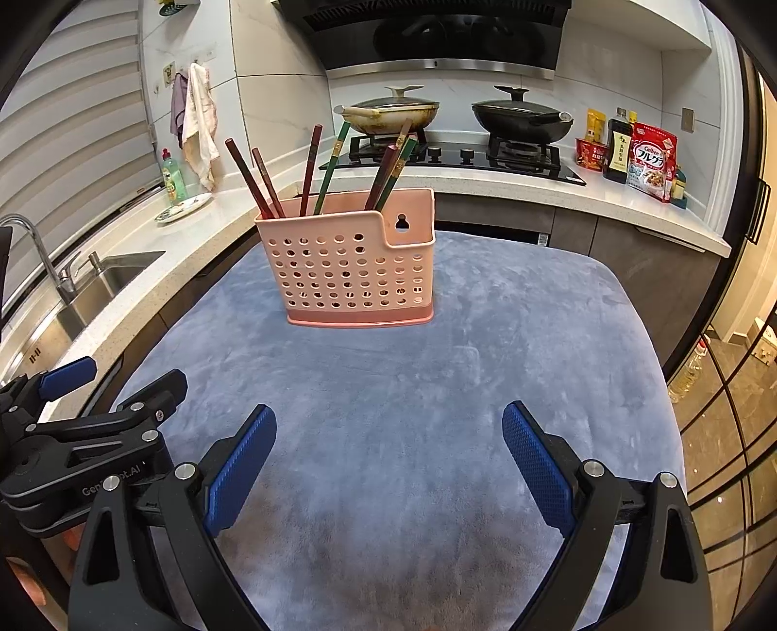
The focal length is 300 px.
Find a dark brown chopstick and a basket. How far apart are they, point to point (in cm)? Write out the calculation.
Dark brown chopstick: pixel (265, 211), depth ~ 29.2 cm
Basket: pixel (346, 266), depth ~ 30.5 cm
Gap across the image ~ 11.1 cm
Depth gap = 30.5 - 29.2 = 1.3 cm
Distance = sqrt(gap across the image**2 + depth gap**2) = sqrt(11.1**2 + 1.3**2) = 11.2 cm
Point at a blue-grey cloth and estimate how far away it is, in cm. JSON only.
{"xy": [389, 511], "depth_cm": 20.5}
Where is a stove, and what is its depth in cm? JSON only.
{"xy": [505, 156], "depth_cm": 76.7}
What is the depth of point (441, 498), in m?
0.210
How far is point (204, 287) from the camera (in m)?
0.501
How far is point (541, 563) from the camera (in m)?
0.156
